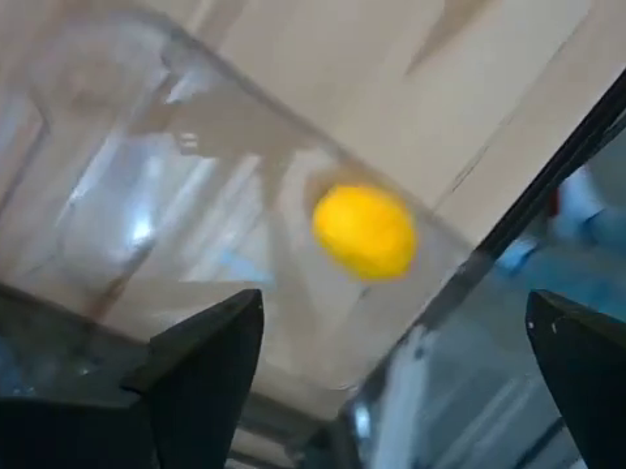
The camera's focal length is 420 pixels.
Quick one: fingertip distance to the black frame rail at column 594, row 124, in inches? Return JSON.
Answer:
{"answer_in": 10.9}
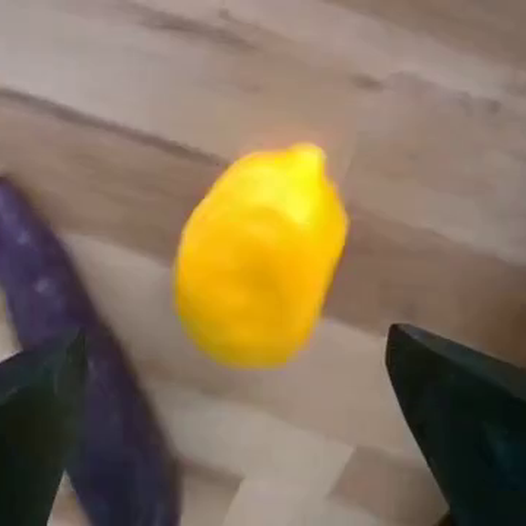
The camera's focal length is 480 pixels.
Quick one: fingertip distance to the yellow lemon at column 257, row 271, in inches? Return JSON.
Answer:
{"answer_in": 1.0}
